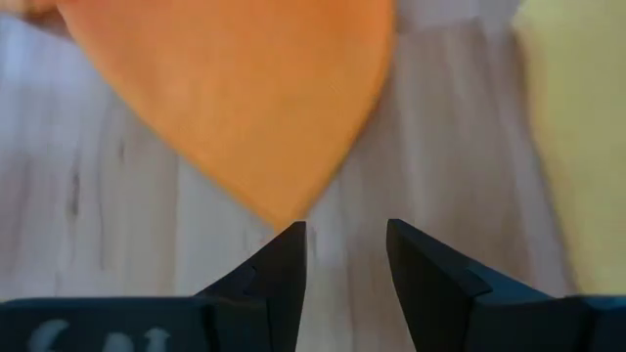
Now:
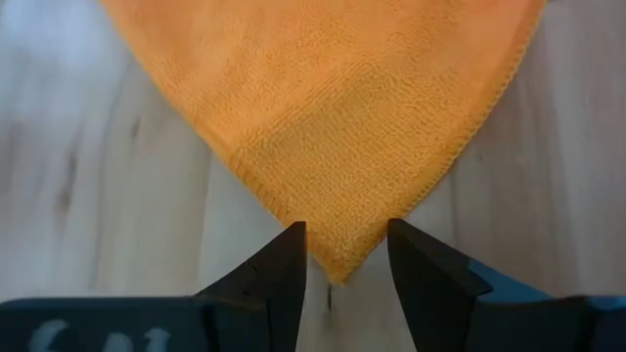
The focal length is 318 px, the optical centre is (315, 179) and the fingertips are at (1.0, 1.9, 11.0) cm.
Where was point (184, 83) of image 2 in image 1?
[157, 111]
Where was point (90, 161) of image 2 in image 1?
[89, 178]
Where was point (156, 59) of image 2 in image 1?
[133, 93]
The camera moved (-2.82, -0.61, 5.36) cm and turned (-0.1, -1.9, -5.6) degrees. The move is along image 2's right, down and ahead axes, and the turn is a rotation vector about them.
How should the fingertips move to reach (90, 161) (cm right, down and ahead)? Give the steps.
In image 1: (89, 178)
Lens distortion: small, but the parallax is too slight for a reliable depth
Depth by eye ≈ 15.2 cm
Right of the camera ≈ -10.9 cm
Down from the camera ≈ -0.8 cm
From the fingertips = (right, down, depth) - fingertips = (-10.9, -0.8, 15.2) - (1.0, 1.9, 11.0) = (-11.9, -2.7, 4.2) cm
Between the fingers? no
